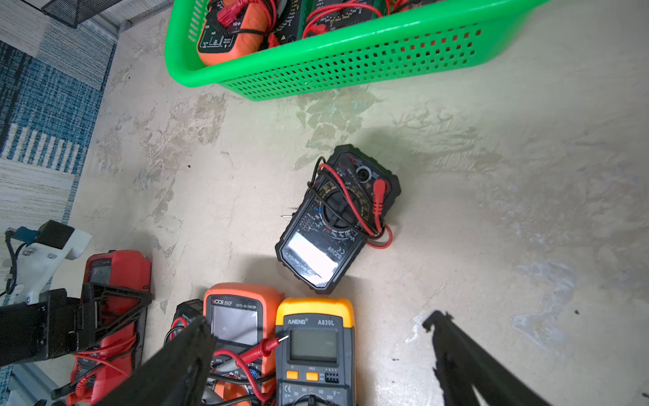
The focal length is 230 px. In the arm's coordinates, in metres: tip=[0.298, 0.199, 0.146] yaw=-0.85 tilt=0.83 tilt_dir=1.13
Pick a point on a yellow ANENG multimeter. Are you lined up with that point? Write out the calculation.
Yellow ANENG multimeter: at (316, 354)
Going straight down, the gripper lands at: (379, 298)
Error right in the image ~ -0.048 m
Error up in the image ~ -0.040 m
Image right, in the arm's axes = (cos(yaw), sin(yaw)) = (cos(-0.85), sin(-0.85)) = (0.660, -0.751)
Image up, in the arm's axes = (-sin(yaw), cos(yaw)) = (0.751, 0.660)
Move = error right * image right + error up * image up = -0.048 * (0.660, -0.751) + (-0.040) * (0.751, 0.660) = (-0.062, 0.010) m
Target = tip + move = (0.298, 0.199) + (-0.062, 0.010) = (0.236, 0.209) m
Distance to move = sqrt((-0.062)**2 + 0.010**2) = 0.063 m
Lined up (within 0.02 m)? 0.063 >= 0.02, so no
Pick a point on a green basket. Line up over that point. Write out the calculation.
Green basket: at (379, 51)
Going straight down, the gripper lands at: (379, 298)
Error right in the image ~ 0.025 m
Error up in the image ~ 0.188 m
Image right, in the arm's axes = (cos(yaw), sin(yaw)) = (cos(-0.85), sin(-0.85)) = (0.660, -0.751)
Image up, in the arm's axes = (-sin(yaw), cos(yaw)) = (0.751, 0.660)
Move = error right * image right + error up * image up = 0.025 * (0.660, -0.751) + 0.188 * (0.751, 0.660) = (0.158, 0.105) m
Target = tip + move = (0.298, 0.199) + (0.158, 0.105) = (0.456, 0.304) m
Distance to move = sqrt(0.158**2 + 0.105**2) = 0.190 m
Lined up before moving (within 0.02 m)? 0.190 >= 0.02, so no
